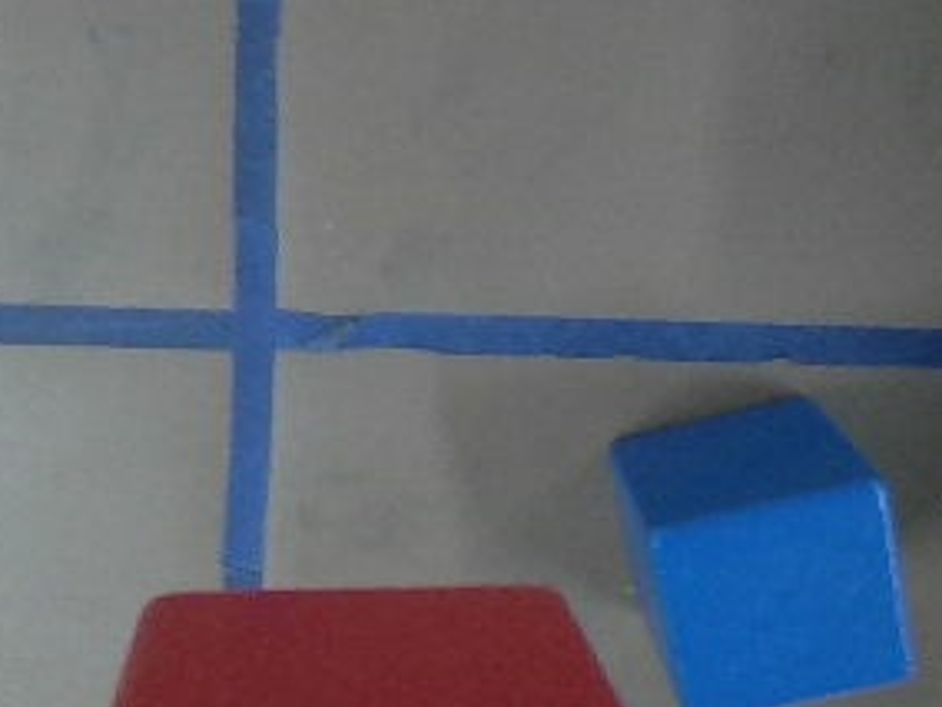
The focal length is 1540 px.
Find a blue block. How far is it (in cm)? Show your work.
Pixel: (761, 546)
Opposite edges: (734, 411), (799, 703)
Span in pixels = √((799 − 734)² + (703 − 411)²) = 299 px
Actual span ≈ 6.7 cm
Distance = focal length × actual span / span in pixels = 1540 × 6.7 / 299 = 34.5 cm
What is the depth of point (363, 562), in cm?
37.8
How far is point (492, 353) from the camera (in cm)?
35.9
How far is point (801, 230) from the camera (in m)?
0.347
